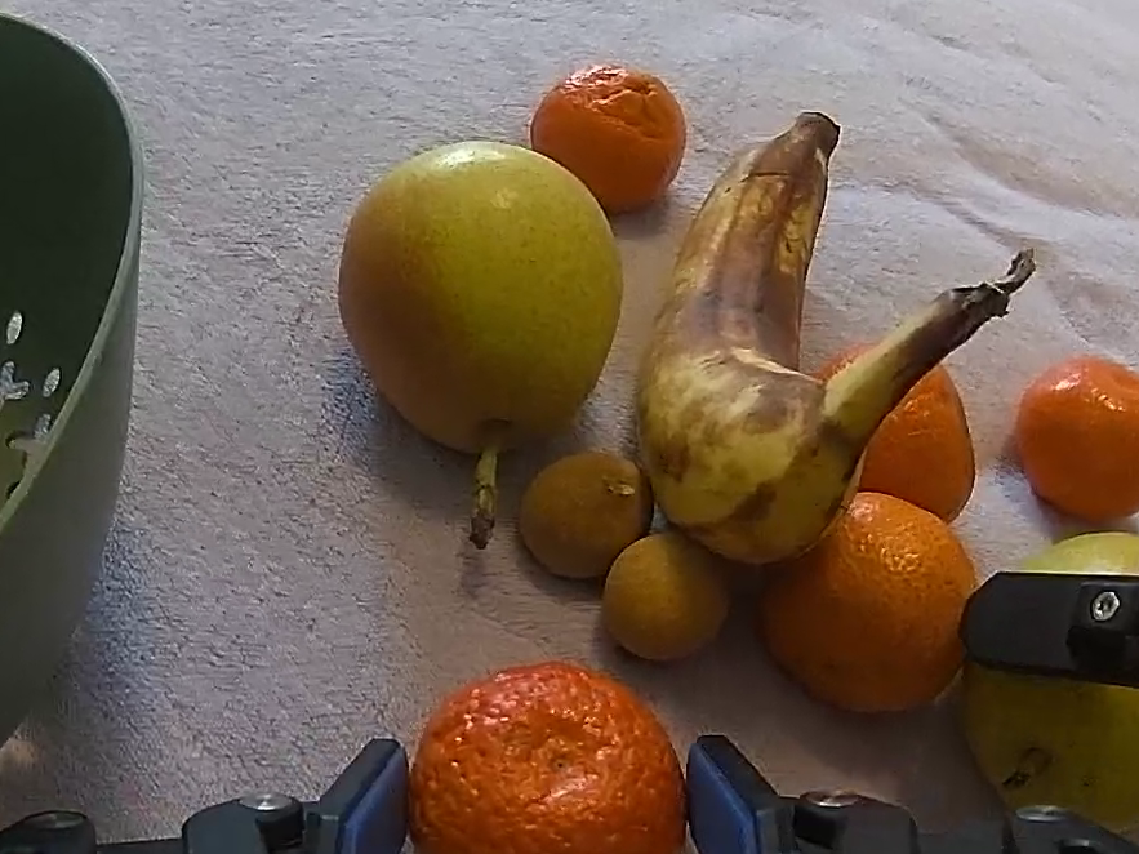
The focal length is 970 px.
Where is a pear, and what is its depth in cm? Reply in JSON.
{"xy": [476, 266], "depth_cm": 18.6}
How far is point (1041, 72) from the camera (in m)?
0.396
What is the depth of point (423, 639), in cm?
19.3
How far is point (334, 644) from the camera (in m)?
0.189
